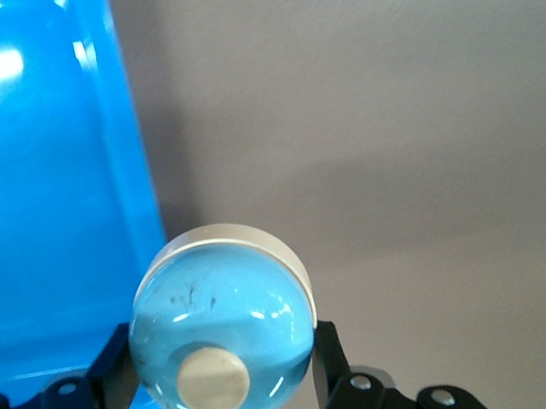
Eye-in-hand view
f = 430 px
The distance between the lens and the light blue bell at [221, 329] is twelve centimetres.
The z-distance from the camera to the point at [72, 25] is twenty centimetres.
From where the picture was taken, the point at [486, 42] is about twenty-three centimetres away.
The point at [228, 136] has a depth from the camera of twenty-three centimetres.
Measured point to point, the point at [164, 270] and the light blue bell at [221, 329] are three centimetres apart.
